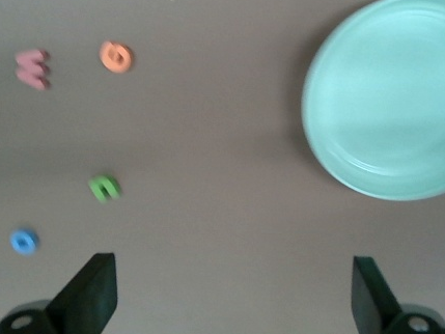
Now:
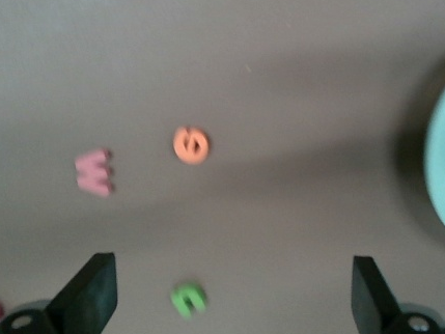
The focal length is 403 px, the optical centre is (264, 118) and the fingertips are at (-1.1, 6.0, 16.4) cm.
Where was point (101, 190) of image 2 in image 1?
[37, 84]
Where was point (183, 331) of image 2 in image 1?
[99, 212]
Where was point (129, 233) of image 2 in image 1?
[58, 125]
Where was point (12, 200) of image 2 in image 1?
out of view
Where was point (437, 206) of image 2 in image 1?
[313, 146]
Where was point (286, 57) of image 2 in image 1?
out of view
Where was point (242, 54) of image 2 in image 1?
out of view
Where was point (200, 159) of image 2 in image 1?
[123, 69]
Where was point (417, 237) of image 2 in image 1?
[298, 164]
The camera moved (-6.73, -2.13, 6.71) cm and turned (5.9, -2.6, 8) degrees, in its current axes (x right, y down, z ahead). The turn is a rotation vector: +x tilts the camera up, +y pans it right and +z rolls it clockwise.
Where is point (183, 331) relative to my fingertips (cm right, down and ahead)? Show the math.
Same point in image 1: (99, 212)
Lens distortion: small
Corrected for the turn = (99, 212) rotated by (-5.9, 2.6, -8) degrees = (133, 276)
Shift in y = 276 - 331 = -55 px
Pixels from centre = 276 - 118 = 158 px
Depth = (focal length * move down - pixels from centre * move ahead) / shift = (403 * (-2.13) - 158 * 6.71) / (-55) = (-858.39 - 1060.18) / (-55) = -1918.57 / (-55) = 34.9 cm
Right of the camera ≈ -7.1 cm
Down from the camera ≈ 18.6 cm
From the fingertips = (right, down, depth) - fingertips = (-7.1, 18.6, 34.9) - (-1.1, 6.0, 16.4) = (-6.0, 12.6, 18.5) cm
Between the fingers? no
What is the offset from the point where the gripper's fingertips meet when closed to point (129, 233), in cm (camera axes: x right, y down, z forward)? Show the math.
Same point in image 1: (58, 125)
Lens distortion: small
Corrected for the turn = (58, 125) rotated by (-5.9, 2.6, -8) degrees = (84, 193)
Shift in x = 84 - 129 = -45 px
Pixels from centre = 84 - 264 = -180 px
Depth = (focal length * move right - pixels from centre * move ahead) / shift = (403 * (-6.73) - (-180) * 6.71) / (-45) = (-2712.19 - (-1207.8)) / (-45) = -1504.39 / (-45) = 33.4 cm
Right of the camera = (x - centre x) * depth / focal length = (129 - 264) * 33.4 / 403 = -11.2 cm
Down from the camera = (y - centre y) * depth / focal length = (233 - 118) * 33.4 / 403 = 9.5 cm
From the fingertips = (right, down, depth) - fingertips = (-11.2, 9.5, 33.4) - (-1.1, 6.0, 16.4) = (-10.1, 3.5, 17.0) cm
Between the fingers? no
